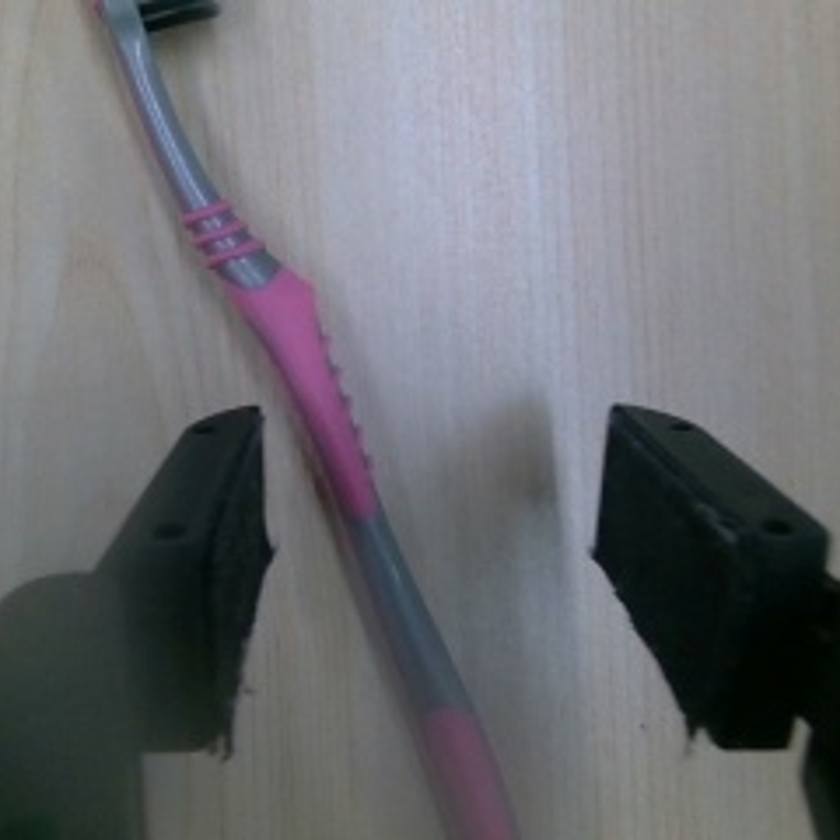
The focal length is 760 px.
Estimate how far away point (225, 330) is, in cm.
12.1
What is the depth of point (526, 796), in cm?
12.9
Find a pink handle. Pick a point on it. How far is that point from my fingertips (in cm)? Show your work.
Where the fingertips would meet: pixel (426, 463), depth ≈ 11.2 cm
Pink handle: pixel (278, 306), depth ≈ 11.7 cm
Ahead = object depth - fingertip depth = 11.7 - 11.2 = 0.5 cm
Right of the fingertips ≈ -2.2 cm
Down from the fingertips ≈ -2.4 cm
Distance = √(ahead² + right² + down²) = √(0.5² + (-2.2)² + (-2.4)²) = 3.3 cm
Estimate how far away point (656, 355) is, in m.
0.127
